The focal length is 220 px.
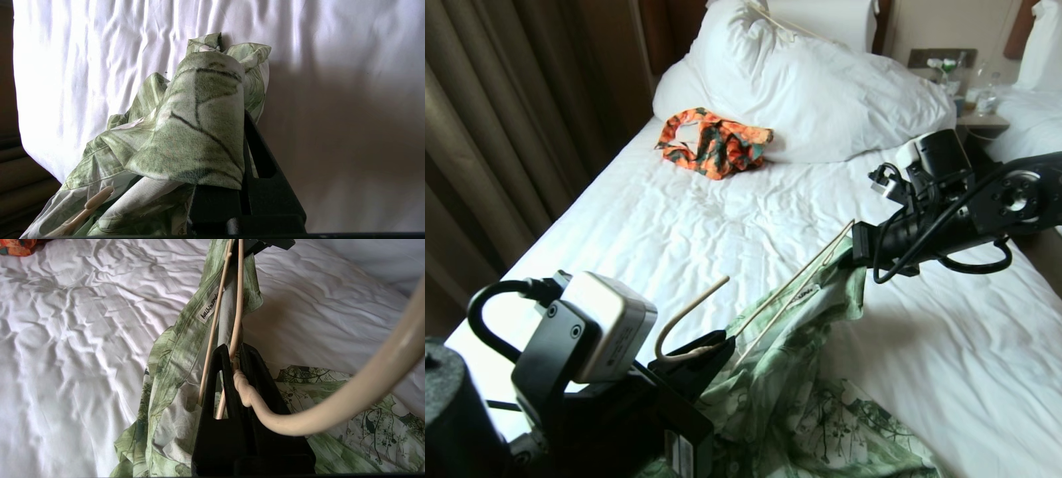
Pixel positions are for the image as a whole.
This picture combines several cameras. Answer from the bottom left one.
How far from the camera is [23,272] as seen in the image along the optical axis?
0.59m

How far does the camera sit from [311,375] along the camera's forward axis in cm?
36.5

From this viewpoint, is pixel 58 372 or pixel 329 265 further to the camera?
pixel 329 265

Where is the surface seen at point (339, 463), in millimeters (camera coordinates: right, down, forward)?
(177, 146, 300)

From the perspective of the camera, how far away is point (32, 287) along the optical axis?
0.55 m

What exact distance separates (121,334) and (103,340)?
0.118 ft

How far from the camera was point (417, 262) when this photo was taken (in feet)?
2.83

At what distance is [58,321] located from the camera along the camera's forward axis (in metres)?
0.48

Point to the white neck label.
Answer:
(208, 307)

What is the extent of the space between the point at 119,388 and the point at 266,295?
371 millimetres

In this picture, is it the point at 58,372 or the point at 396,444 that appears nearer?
the point at 396,444

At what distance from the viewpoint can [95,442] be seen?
331 millimetres

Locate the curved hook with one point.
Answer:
(370, 385)

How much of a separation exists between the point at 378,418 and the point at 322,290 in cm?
31.2

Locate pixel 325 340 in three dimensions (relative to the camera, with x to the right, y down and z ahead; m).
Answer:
(0.221, -0.036, 0.431)

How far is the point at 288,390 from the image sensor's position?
35.5cm

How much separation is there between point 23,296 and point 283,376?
607 mm

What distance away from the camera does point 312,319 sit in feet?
1.52

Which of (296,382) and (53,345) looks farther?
(53,345)
